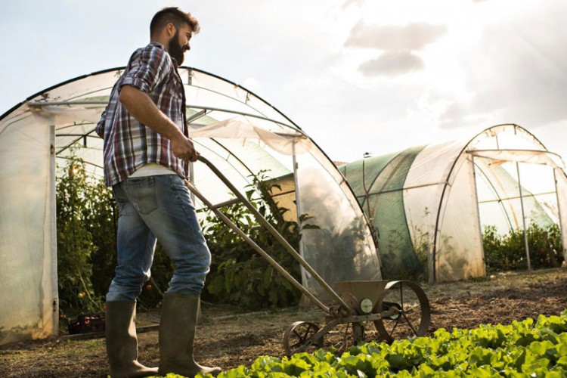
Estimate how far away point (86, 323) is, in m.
5.859
